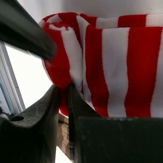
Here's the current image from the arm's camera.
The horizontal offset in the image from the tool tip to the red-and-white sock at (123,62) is 37 millimeters right.
